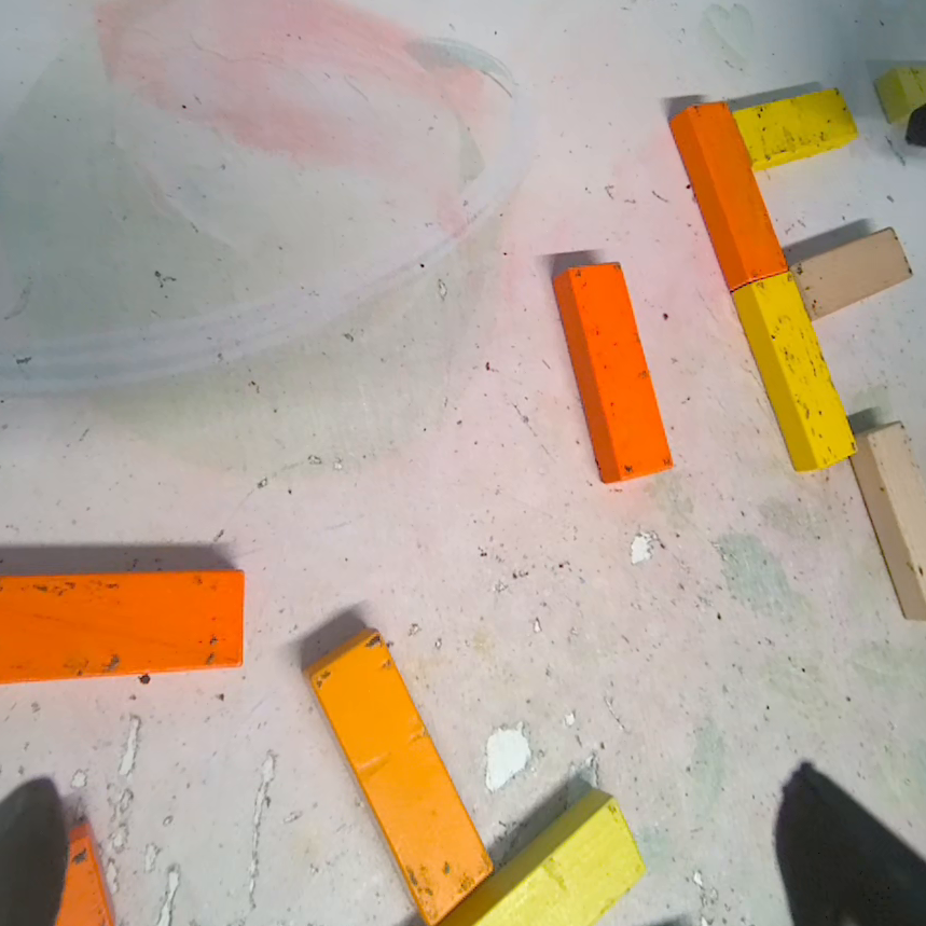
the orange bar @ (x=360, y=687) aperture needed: 2.7 cm
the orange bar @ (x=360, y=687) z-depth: 24.7 cm
